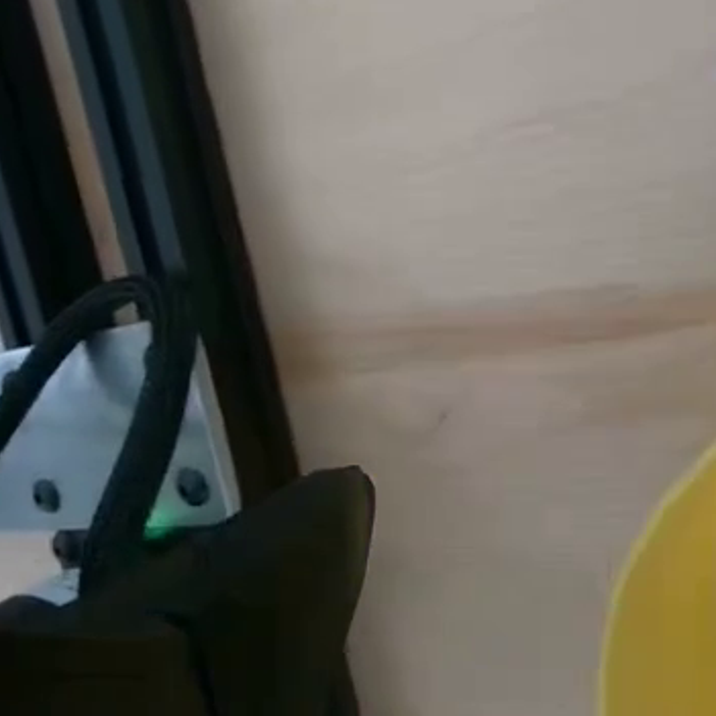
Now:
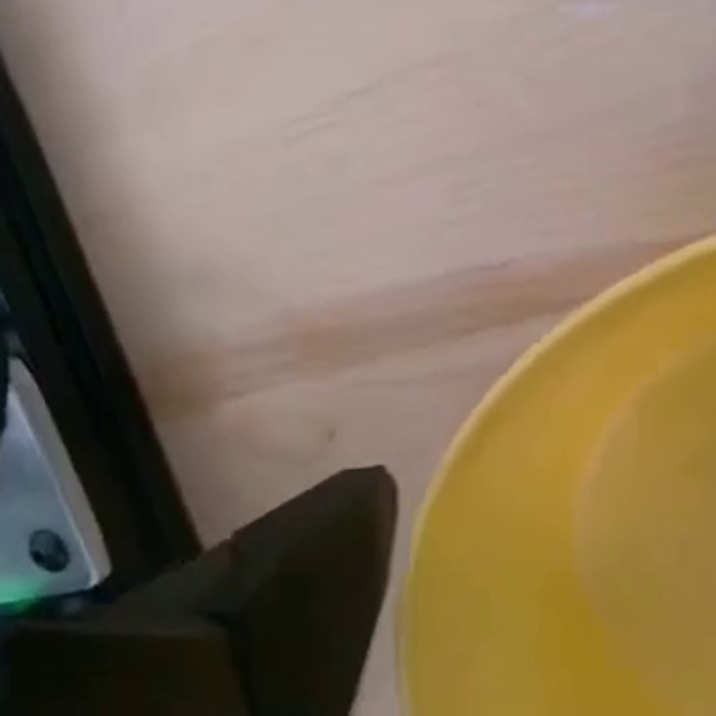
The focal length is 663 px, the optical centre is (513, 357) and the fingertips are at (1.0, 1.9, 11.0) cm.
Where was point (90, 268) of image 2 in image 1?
[247, 244]
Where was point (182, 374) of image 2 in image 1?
[313, 345]
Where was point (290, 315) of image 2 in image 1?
[421, 307]
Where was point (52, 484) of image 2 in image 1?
[205, 430]
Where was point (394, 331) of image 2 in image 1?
[514, 332]
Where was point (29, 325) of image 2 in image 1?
[201, 288]
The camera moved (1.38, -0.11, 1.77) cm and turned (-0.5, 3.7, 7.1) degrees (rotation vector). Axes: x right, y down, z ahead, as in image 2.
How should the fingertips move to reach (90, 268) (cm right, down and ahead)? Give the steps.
Match in image 1: (247, 244)
Lens distortion: small
With the camera's turn undone = (247, 244) rotated by (0.5, -3.7, -7.1) degrees = (183, 272)
Parallax in x = 183 - 90 = 93 px
Pixels from centre = 183 - 513 = -330 px
Depth = (focal length · move right - pixels from centre · move ahead) / parallax = (663 · 1.38 - (-330) · 1.77) / 93 = (914.94 - (-584.1)) / 93 = 1499.04 / 93 = 16.1 cm
Right of the camera = (x - centre x) · depth / focal length = (90 - 513) · 16.1 / 663 = -10.3 cm
Down from the camera = (y - centre y) · depth / focal length = (268 - 357) · 16.1 / 663 = -2.2 cm
From the fingertips = (right, down, depth) - fingertips = (-10.3, -2.2, 16.1) - (1.0, 1.9, 11.0) = (-11.3, -4.1, 5.1) cm
If I closed now, would that point be between the fingertips? no
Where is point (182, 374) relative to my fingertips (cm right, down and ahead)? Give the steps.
Match in image 1: (313, 345)
Lens distortion: small
With the camera's turn undone = (313, 345) rotated by (0.5, -3.7, -7.1) degrees = (265, 367)
Parallax in x = 265 - 182 = 83 px
Pixels from centre = 265 - 513 = -248 px
Depth = (focal length · move right - pixels from centre · move ahead) / parallax = (663 · 1.38 - (-248) · 1.77) / 83 = (914.94 - (-438.96)) / 83 = 1353.9 / 83 = 16.3 cm
Right of the camera = (x - centre x) · depth / focal length = (182 - 513) · 16.3 / 663 = -8.1 cm
Down from the camera = (y - centre y) · depth / focal length = (374 - 357) · 16.3 / 663 = 0.4 cm
From the fingertips = (right, down, depth) - fingertips = (-8.1, 0.4, 16.3) - (1.0, 1.9, 11.0) = (-9.1, -1.5, 5.3) cm
If I closed now, would that point be between the fingertips? no
